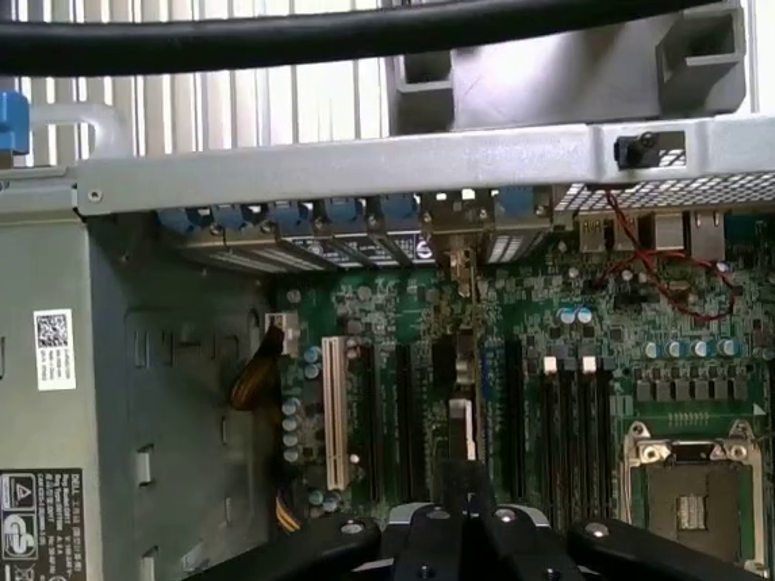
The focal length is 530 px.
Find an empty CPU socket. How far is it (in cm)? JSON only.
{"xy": [693, 503], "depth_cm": 29.2}
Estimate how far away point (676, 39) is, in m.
0.29
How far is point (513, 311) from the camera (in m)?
0.30
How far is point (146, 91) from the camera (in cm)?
34.4
